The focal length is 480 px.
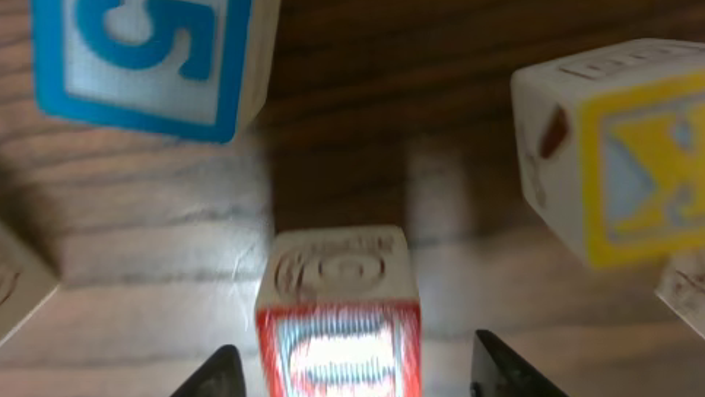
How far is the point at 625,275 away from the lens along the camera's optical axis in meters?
0.12

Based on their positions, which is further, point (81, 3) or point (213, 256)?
point (213, 256)

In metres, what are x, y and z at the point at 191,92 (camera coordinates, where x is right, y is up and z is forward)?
(-0.023, 0.015, 0.069)

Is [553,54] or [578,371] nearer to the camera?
[553,54]

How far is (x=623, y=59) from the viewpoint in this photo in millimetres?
83

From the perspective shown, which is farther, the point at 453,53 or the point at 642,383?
the point at 642,383

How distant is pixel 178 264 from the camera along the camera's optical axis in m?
0.11

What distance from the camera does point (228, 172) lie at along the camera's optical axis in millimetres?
105

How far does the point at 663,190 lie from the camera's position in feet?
0.25

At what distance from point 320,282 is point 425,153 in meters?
0.04

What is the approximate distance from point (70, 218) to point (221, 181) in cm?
3.7

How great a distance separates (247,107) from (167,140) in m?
0.04

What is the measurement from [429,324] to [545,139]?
0.06 metres

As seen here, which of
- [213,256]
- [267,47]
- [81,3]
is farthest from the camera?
[213,256]

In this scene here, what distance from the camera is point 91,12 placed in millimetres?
65

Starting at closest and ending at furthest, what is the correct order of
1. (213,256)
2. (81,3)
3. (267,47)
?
(81,3), (267,47), (213,256)

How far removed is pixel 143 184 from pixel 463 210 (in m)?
0.07

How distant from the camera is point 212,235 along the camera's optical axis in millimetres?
111

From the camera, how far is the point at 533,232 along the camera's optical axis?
0.11 meters

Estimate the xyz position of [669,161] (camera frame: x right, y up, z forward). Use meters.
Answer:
(0.049, 0.006, 0.073)

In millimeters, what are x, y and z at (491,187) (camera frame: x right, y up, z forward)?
(31, 2, 107)

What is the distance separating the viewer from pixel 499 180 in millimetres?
107
